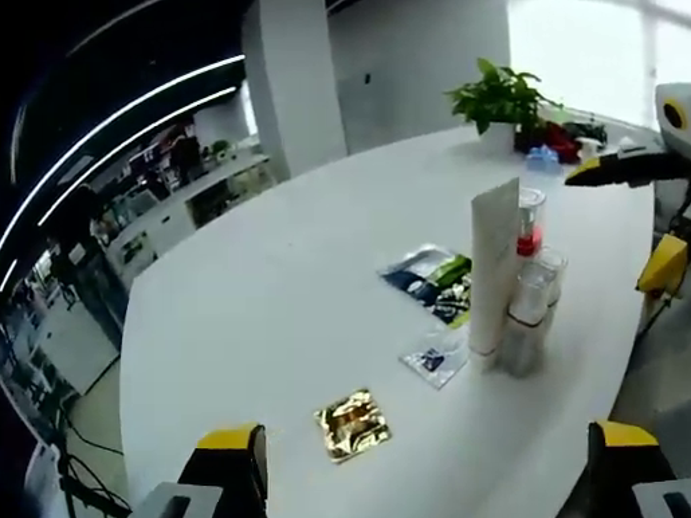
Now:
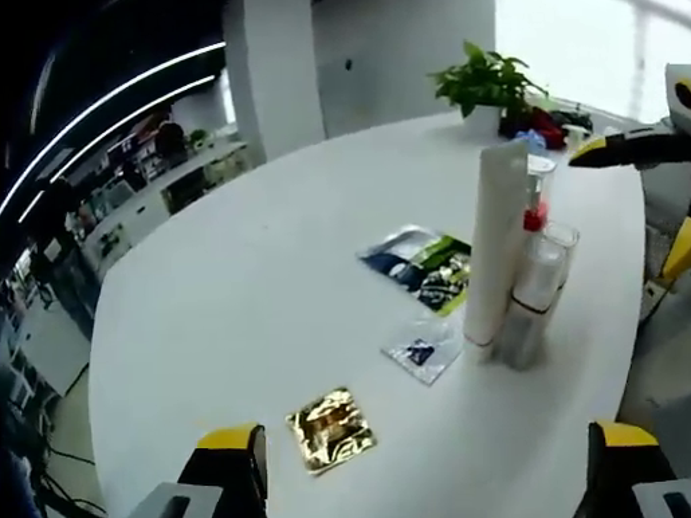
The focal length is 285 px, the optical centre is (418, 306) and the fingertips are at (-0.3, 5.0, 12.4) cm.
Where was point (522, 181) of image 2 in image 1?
[514, 215]
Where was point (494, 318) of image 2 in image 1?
[494, 332]
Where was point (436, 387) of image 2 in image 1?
[445, 390]
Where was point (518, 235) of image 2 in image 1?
[511, 262]
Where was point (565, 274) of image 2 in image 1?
[556, 293]
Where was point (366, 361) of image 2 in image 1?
[383, 367]
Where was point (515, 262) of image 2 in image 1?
[510, 284]
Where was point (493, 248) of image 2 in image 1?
[488, 275]
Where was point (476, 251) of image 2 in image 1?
[475, 276]
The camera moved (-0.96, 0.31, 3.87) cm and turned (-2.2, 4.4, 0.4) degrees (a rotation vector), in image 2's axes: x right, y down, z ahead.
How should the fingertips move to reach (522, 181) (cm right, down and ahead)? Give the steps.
In image 1: (514, 215)
Lens distortion: too large to triangulate
Depth by eye ≈ 15.1 cm
Right of the camera ≈ 6.2 cm
Down from the camera ≈ -7.5 cm
Offset = (right, down, depth) - fingertips = (6.2, -7.5, 15.1) - (-0.3, 5.0, 12.4) = (6.5, -12.5, 2.7) cm
Between the fingers? no
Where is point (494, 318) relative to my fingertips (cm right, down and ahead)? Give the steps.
In image 1: (494, 332)
Lens distortion: small
Without the rotation = (494, 332) rotated by (2.2, -4.4, -0.4) degrees = (471, 320)
Shift in x = 471 - 494 = -23 px
Pixels from centre = 471 - 418 = 53 px
Depth = (focal length * move right - pixels from centre * move ahead) / shift = (285 * (-0.96) - 53 * 3.87) / (-23) = (-273.6 - 205.11) / (-23) = -478.71 / (-23) = 20.8 cm
Right of the camera ≈ 5.7 cm
Down from the camera ≈ 0.9 cm
Offset = (right, down, depth) - fingertips = (5.7, 0.9, 20.8) - (-0.3, 5.0, 12.4) = (6.0, -4.1, 8.4) cm
Between the fingers? no
